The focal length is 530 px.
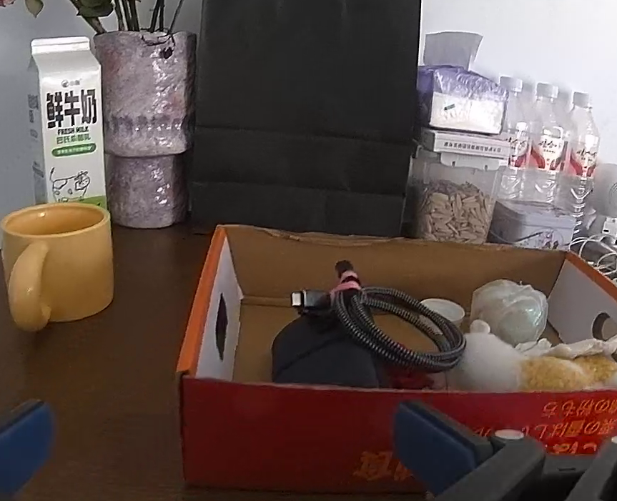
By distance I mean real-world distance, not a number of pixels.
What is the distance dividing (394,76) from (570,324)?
33.2cm

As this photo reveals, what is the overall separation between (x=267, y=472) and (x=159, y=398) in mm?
108

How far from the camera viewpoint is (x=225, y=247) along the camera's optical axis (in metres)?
0.419

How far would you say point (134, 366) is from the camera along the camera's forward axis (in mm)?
356

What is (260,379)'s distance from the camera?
35.6cm

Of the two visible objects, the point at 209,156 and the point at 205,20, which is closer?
the point at 205,20

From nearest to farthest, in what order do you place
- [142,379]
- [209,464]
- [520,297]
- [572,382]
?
[209,464] < [572,382] < [142,379] < [520,297]

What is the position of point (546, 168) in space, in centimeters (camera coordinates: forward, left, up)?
(70.7, -34.4, 11.8)

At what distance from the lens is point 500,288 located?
0.410 metres

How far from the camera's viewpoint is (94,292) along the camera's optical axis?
41.5 cm

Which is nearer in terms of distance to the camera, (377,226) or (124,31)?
(124,31)

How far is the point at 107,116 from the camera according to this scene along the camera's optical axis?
0.576 meters

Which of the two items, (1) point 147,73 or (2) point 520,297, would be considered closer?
(2) point 520,297

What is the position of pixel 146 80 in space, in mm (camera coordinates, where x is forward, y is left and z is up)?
(566, 178, 196)

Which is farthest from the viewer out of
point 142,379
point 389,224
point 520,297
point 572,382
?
point 389,224

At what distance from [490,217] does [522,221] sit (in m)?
0.042

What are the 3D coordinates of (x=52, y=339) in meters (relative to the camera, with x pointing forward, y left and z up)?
(0.375, 0.196, -0.068)

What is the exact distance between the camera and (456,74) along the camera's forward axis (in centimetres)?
57.7

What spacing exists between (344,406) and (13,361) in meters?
0.252

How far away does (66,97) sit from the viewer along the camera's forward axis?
519 mm

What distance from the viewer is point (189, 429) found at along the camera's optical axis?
0.778 feet

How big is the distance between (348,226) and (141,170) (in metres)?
0.258

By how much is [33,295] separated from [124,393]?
97 millimetres
